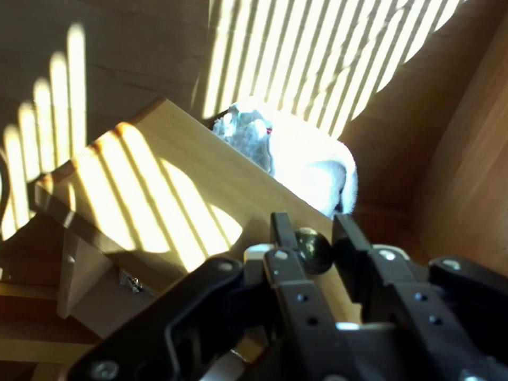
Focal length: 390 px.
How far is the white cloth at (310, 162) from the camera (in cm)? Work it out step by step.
Actual size ≈ 13.9 cm
Opposite edges: (233, 104), (356, 197)
Size in pixels = √((356 - 233)² + (197 - 104)²) = 154 px
Depth = focal length × actual size / size in pixels = 390 × 13.9 / 154 = 35.2 cm
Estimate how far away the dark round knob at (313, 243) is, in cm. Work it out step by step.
Actual size ≈ 2.0 cm
Opposite edges: (311, 228), (318, 273)
Size in pixels = √((318 - 311)² + (273 - 228)²) = 46 px
Depth = focal length × actual size / size in pixels = 390 × 2.0 / 46 = 17.0 cm
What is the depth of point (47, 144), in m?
0.36
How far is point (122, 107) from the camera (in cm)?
34.4
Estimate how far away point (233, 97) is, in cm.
34.6
